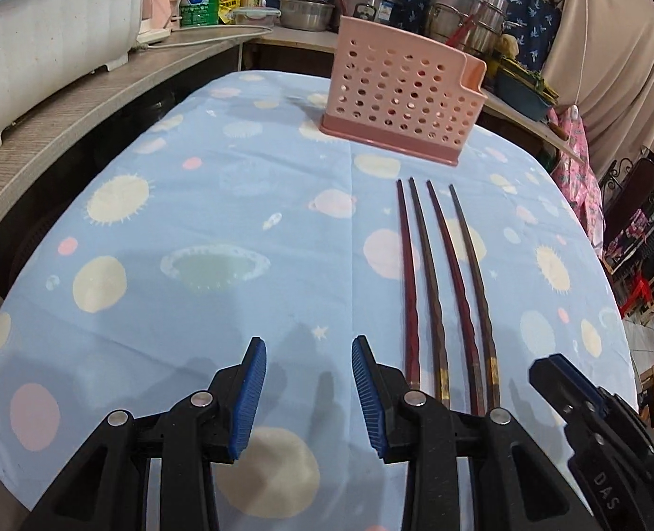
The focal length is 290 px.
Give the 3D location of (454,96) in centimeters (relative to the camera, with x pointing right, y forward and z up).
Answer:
(14.7, 26.6, 19.0)

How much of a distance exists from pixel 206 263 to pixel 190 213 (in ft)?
0.173

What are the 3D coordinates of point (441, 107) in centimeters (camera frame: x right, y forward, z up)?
(13.4, 28.0, 18.1)

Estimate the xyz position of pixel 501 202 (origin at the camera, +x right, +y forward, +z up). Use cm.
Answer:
(22.0, 31.1, 7.8)

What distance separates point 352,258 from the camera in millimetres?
211

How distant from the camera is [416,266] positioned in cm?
21.8

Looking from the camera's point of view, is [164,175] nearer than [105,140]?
Yes

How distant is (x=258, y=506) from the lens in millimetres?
104

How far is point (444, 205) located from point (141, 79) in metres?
0.374

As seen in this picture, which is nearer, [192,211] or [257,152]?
[192,211]

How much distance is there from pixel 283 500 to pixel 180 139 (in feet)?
1.090

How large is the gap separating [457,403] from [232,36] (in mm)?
619

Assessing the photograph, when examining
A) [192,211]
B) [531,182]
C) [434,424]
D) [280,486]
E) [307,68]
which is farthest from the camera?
[307,68]

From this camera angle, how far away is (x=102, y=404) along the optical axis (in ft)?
0.370

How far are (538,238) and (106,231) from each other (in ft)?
1.464

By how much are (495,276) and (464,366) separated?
0.099 m

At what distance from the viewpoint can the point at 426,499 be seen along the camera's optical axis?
0.042 metres

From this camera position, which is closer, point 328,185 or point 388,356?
point 388,356

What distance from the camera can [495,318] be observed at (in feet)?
0.662

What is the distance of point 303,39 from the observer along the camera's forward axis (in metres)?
0.608

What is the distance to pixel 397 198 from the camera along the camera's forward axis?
26.4cm

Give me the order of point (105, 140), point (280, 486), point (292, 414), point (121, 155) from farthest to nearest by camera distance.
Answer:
1. point (105, 140)
2. point (121, 155)
3. point (292, 414)
4. point (280, 486)

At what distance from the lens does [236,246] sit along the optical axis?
0.648 feet
